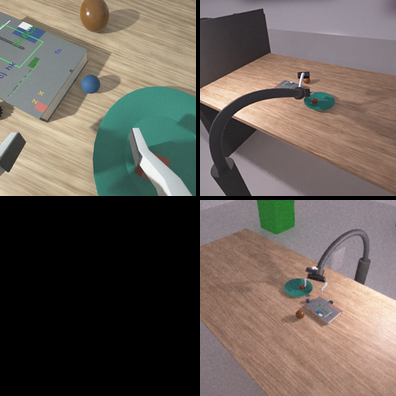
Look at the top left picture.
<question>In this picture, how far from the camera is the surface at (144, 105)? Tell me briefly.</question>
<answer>0.164 m.</answer>
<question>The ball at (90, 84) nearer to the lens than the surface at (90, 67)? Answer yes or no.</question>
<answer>yes</answer>
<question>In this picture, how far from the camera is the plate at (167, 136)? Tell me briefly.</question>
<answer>Roughly 0.156 m from the viewpoint.</answer>
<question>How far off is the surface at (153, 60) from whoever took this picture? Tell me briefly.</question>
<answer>Roughly 0.206 m.</answer>
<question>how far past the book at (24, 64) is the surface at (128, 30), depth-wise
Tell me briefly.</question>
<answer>Something like 0.064 m.</answer>
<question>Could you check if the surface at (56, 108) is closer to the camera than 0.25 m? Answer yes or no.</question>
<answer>yes</answer>
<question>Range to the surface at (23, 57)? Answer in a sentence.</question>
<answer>It's about 0.171 m away.</answer>
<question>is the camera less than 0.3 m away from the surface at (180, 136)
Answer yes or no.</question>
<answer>yes</answer>
